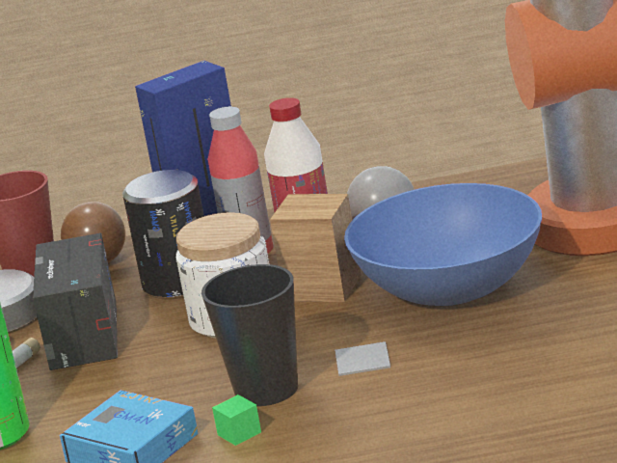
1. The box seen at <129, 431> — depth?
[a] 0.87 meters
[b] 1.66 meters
b
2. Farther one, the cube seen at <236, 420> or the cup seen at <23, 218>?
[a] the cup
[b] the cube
a
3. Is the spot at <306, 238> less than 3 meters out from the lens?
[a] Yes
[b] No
a
